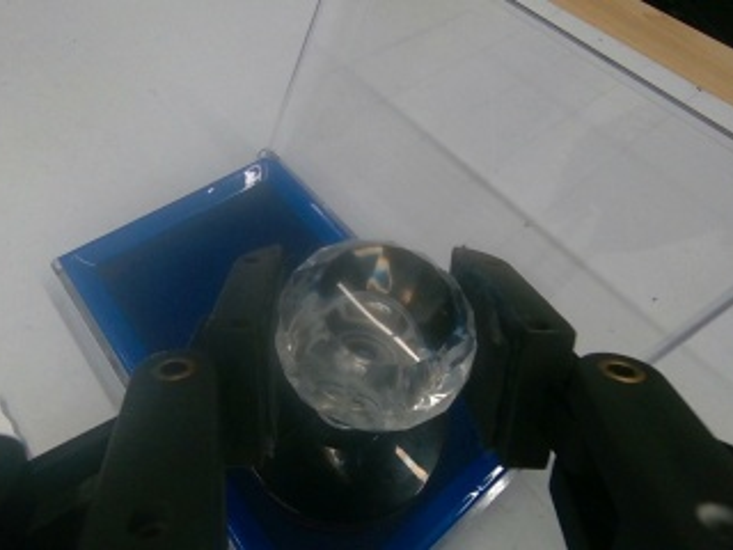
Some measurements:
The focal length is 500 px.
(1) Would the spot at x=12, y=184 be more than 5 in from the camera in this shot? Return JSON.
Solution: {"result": true}
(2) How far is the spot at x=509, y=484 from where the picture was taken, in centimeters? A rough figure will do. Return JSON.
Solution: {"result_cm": 15}
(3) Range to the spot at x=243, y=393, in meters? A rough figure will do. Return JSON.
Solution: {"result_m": 0.07}
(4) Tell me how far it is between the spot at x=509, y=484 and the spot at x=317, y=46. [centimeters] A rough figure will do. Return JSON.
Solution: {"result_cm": 22}
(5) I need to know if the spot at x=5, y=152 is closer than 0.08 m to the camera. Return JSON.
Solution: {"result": false}
